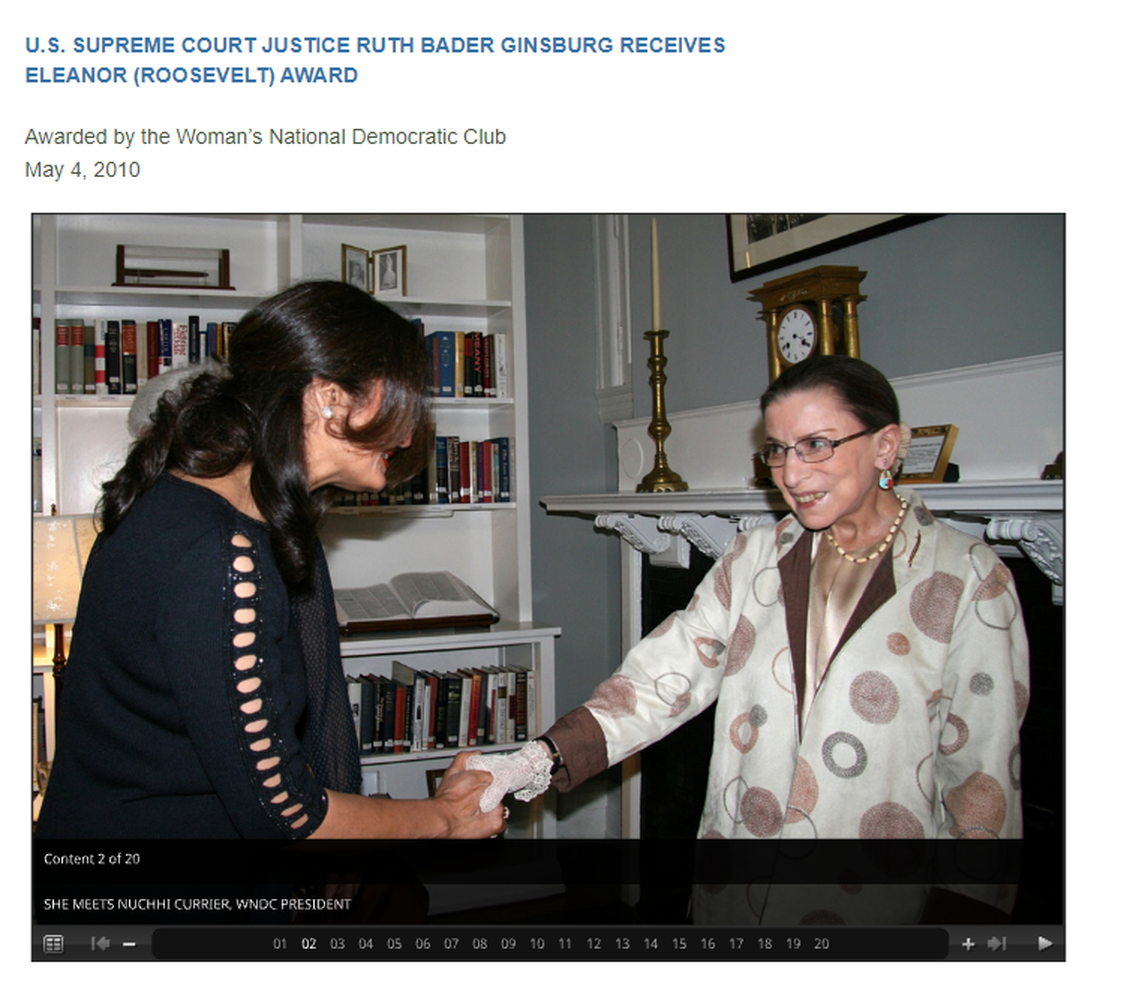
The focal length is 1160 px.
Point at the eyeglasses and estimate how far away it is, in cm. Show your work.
Position in the image: (807, 448)
Edges: (760, 459), (875, 432)
Apparent span = √((875 − 760)² + (459 − 432)²) = 118 px
True span ≈ 15.7 cm
Distance from the camera = focal length × true span / apparent span = 1160 × 15.7 / 118 = 154.3 cm
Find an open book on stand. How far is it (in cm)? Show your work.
Position in the image: (412, 604)
Edges: (336, 607), (495, 609)
Apparent span = √((495 − 336)² + (609 − 607)²) = 159 px
True span ≈ 35.3 cm
Distance from the camera = focal length × true span / apparent span = 1160 × 35.3 / 159 = 257.5 cm
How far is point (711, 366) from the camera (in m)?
2.34
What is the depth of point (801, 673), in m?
1.53
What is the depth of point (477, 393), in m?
2.67
